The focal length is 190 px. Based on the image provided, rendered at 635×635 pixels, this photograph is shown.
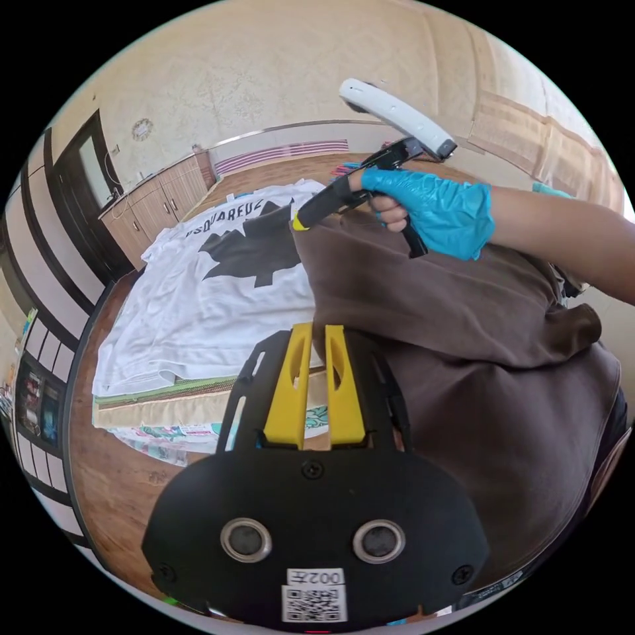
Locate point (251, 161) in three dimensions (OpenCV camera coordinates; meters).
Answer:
(-0.646, -1.515, 1.291)

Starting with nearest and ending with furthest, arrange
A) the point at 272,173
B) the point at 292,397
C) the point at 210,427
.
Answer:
1. the point at 292,397
2. the point at 210,427
3. the point at 272,173

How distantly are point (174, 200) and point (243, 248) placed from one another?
1.578 m

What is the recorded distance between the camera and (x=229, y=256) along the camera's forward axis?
1.106 ft

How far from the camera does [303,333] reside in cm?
11.2

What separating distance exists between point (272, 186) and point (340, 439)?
786 millimetres

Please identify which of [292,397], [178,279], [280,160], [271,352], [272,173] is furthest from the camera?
[280,160]

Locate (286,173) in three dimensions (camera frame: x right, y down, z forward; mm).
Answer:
(-208, -941, 944)

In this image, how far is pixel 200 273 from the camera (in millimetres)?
304

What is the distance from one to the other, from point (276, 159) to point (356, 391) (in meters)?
2.048

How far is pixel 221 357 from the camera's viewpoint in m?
0.204

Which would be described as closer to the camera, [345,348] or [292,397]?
[292,397]

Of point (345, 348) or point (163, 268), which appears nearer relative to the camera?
point (345, 348)

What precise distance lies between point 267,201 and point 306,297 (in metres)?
0.393

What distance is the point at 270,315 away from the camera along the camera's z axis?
244 mm

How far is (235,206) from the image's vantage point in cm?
50.4

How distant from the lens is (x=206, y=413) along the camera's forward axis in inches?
7.36

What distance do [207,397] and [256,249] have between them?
28.7cm

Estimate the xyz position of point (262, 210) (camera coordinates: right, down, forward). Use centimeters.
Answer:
(-15.8, -31.6, 45.2)

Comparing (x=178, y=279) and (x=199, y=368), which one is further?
(x=178, y=279)

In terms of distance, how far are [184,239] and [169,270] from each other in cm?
17.5

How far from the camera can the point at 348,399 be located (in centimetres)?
7.4

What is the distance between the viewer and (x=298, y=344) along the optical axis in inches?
4.09
